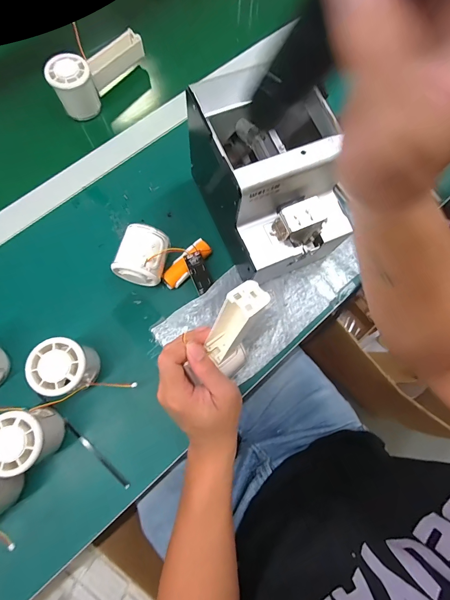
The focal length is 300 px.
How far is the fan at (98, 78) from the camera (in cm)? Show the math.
Edge pixels: (44, 79), (143, 43)
Real size ≈ 15.3 cm
Size in pixels = √((143 - 44)² + (79 - 43)²) = 105 px
Depth = focal length · real size / size in pixels = 300 · 15.3 / 105 = 43.7 cm
